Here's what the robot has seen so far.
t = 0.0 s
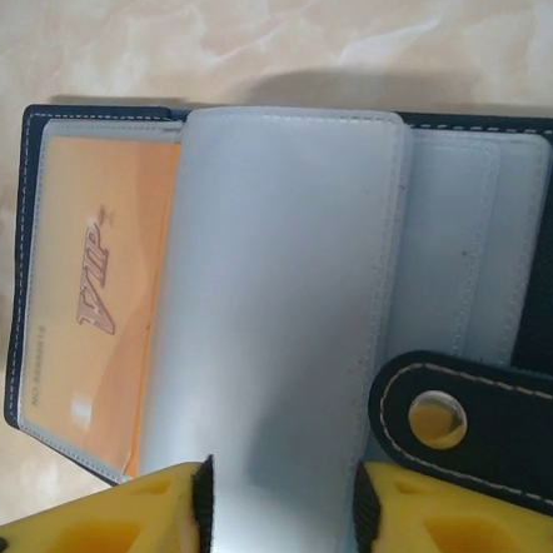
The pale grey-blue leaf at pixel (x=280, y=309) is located 3.4cm from the end effector's fingertips.
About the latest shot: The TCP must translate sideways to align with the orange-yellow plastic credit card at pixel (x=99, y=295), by 4.9cm to the left.
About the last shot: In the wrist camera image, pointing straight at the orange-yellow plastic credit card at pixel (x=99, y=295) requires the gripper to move up.
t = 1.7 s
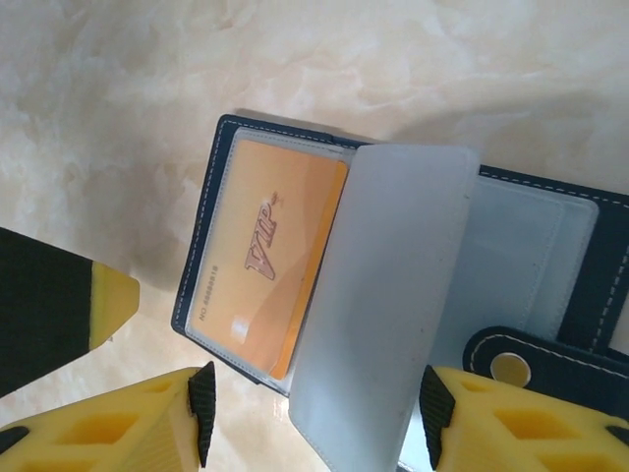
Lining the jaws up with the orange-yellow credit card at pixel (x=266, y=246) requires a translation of 1.9cm to the left and 0.3cm up.
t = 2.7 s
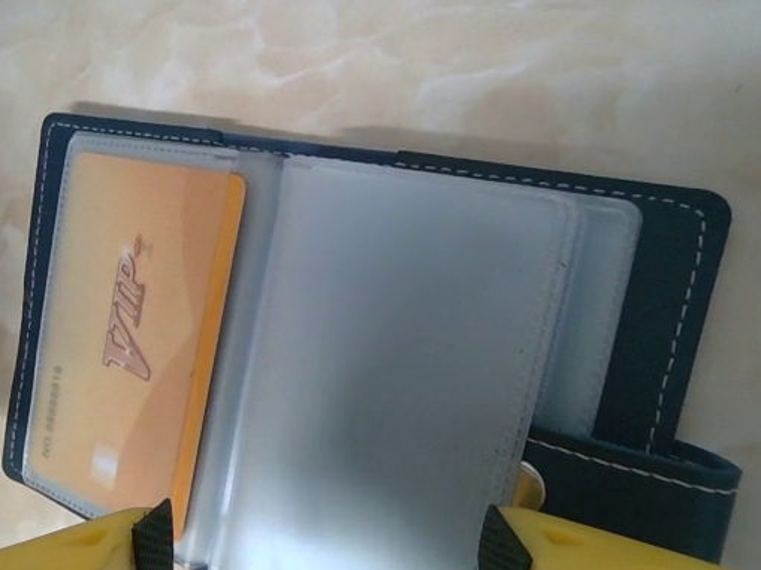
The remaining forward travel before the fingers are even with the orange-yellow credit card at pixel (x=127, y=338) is 5.7cm.
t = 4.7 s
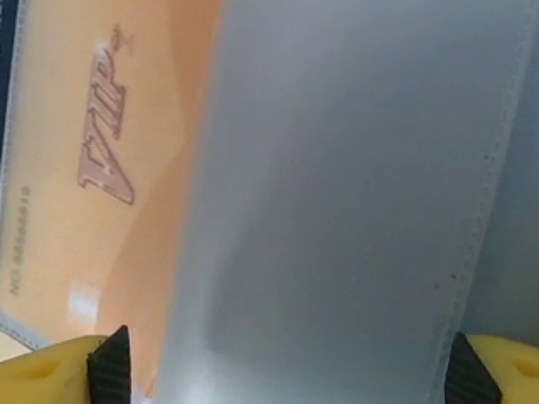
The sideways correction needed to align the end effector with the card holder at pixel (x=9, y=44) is 6.2cm to the left.
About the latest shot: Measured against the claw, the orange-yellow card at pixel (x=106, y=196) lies left.
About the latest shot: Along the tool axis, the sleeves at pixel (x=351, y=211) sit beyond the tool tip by 1.0cm.
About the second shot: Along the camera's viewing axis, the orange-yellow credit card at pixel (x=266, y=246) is 15.5cm out.
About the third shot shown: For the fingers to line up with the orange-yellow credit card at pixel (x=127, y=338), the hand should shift 4.7cm to the left.
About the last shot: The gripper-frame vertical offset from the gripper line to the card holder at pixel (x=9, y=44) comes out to 2.3cm up.
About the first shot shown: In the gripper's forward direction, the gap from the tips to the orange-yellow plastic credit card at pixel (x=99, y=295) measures 5.2cm.
